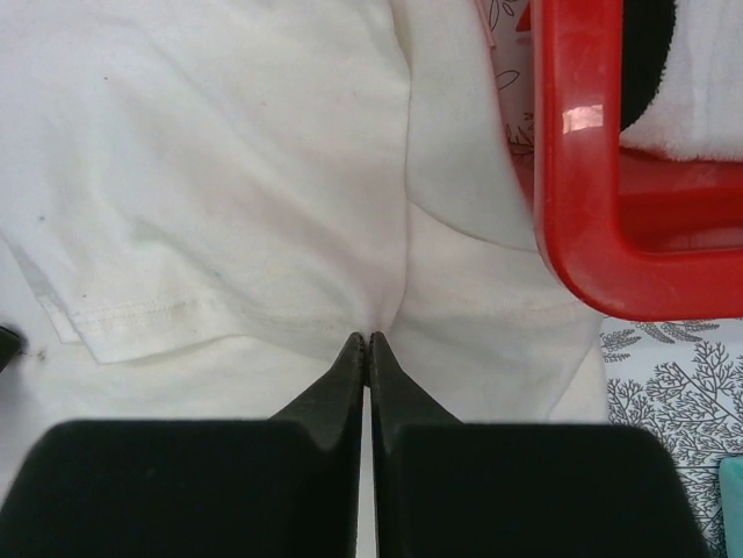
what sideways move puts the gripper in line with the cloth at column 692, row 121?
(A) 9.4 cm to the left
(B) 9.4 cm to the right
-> (B)
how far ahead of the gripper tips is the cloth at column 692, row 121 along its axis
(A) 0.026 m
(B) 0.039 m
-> (B)
